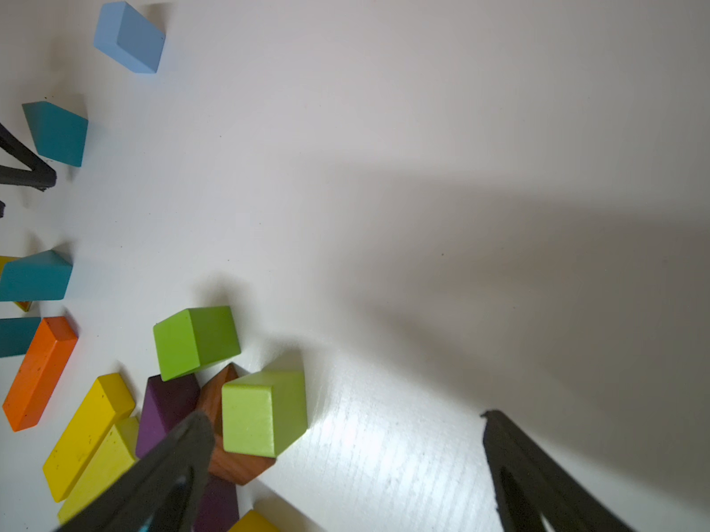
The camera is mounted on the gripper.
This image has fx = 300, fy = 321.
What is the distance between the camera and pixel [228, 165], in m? 0.189
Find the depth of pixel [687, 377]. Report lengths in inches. 4.6
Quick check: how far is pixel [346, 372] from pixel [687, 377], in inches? 5.2
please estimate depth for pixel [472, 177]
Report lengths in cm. 14.4
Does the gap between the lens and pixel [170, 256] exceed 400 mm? no
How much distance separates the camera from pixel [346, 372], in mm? 155
